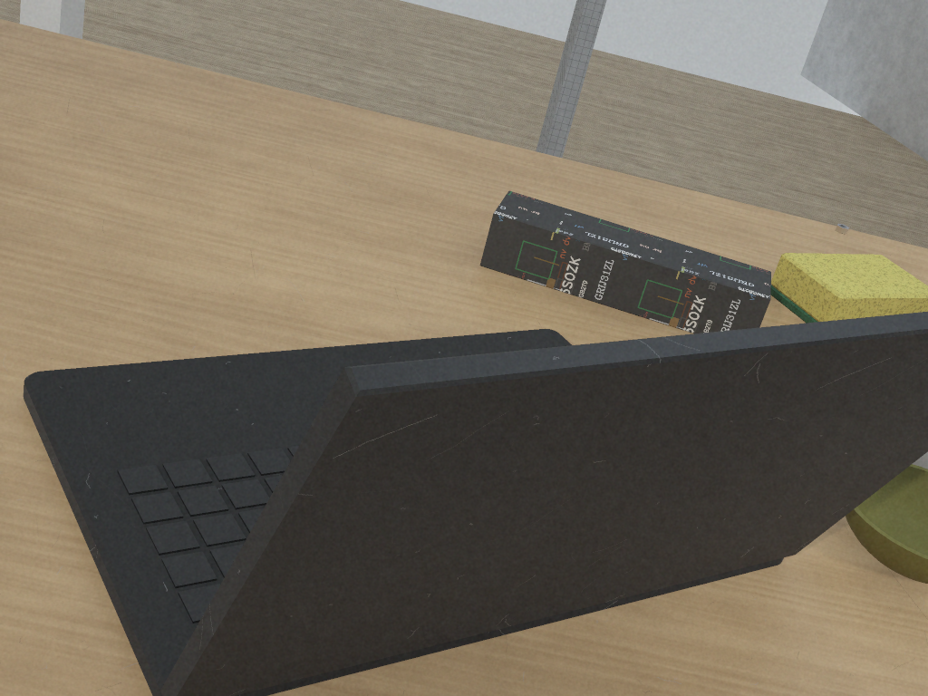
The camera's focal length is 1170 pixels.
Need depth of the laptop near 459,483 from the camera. 31.8 cm.
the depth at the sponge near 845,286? 80.1 cm.
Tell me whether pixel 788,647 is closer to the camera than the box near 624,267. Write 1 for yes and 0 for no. 1
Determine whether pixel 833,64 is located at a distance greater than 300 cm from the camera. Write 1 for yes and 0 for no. 1
